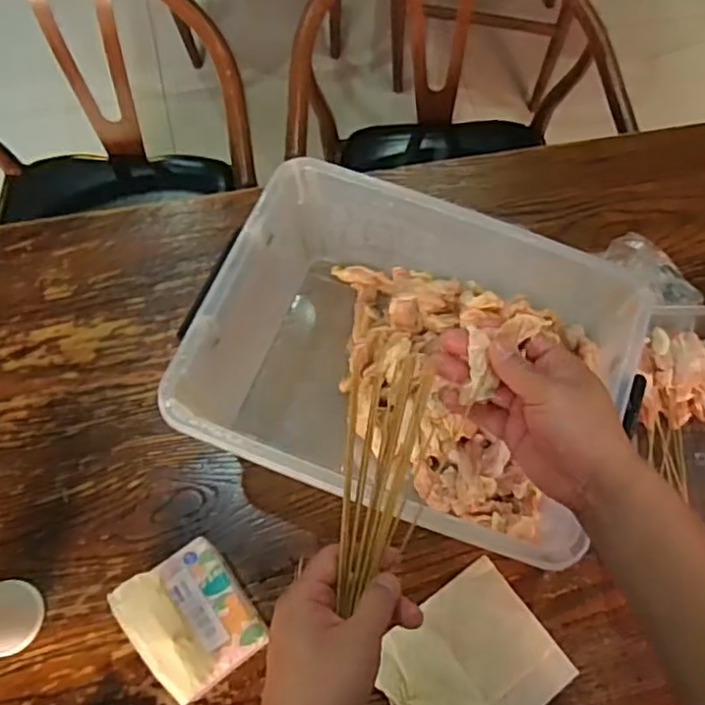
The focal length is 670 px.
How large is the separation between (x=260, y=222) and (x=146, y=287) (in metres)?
0.242

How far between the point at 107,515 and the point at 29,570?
8.9 cm

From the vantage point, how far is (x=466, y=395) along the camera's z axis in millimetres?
475

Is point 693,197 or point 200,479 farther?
point 693,197

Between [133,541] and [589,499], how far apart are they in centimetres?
49.4

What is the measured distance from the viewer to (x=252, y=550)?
709 millimetres

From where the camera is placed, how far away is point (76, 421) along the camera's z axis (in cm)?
76.7

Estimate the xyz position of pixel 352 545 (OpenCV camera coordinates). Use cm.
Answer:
(0.3, 13.3, 45.8)

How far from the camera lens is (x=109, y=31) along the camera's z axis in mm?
1109

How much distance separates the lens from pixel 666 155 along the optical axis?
2.818 ft

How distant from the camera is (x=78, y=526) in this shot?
28.63 inches

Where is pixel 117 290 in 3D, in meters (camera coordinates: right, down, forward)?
(-0.269, -0.072, 0.830)

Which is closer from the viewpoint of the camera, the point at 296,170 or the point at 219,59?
the point at 296,170

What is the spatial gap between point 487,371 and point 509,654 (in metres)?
0.343

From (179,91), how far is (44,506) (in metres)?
1.471

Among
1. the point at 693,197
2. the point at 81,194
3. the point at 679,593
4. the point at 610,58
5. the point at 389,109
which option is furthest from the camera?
the point at 389,109

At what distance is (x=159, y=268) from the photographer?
2.755 ft

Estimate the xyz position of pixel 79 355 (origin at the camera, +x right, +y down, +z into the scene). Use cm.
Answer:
(-30.1, 0.5, 79.7)

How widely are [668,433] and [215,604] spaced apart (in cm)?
50.2

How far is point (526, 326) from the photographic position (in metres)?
0.477

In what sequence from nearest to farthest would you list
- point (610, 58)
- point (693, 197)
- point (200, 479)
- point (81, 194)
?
point (200, 479), point (693, 197), point (610, 58), point (81, 194)

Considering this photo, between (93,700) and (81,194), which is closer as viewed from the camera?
(93,700)

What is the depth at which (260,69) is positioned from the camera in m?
1.932
